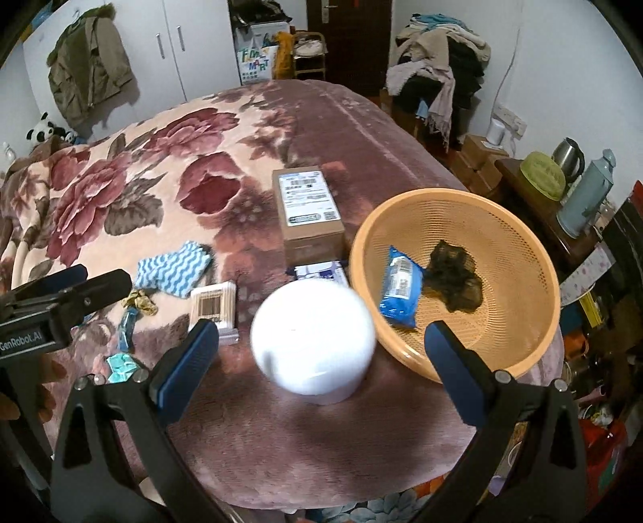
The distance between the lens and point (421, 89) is 112cm.
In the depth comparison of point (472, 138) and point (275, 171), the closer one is point (275, 171).
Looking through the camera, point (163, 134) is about 74cm away.
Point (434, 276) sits 31cm from the camera.
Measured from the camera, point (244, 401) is 26cm away.
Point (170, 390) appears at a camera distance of 6cm.
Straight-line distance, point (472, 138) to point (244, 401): 160cm.
